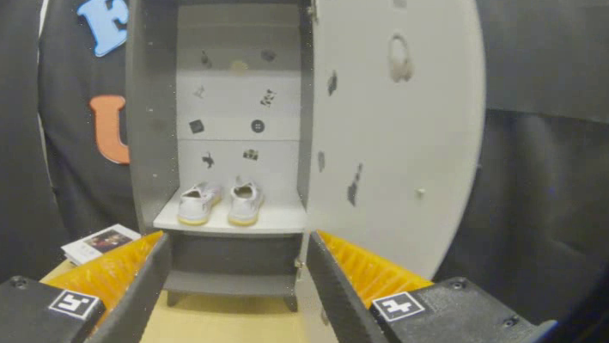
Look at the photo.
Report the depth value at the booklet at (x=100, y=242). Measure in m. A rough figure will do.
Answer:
0.67 metres
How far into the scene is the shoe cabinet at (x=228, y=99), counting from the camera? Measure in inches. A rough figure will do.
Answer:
28 inches
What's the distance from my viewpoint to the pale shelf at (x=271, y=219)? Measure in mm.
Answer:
634 millimetres
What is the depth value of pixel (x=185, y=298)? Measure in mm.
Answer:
686 millimetres
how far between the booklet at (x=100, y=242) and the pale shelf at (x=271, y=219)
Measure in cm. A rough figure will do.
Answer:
57 centimetres
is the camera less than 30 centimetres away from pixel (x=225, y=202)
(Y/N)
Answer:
N
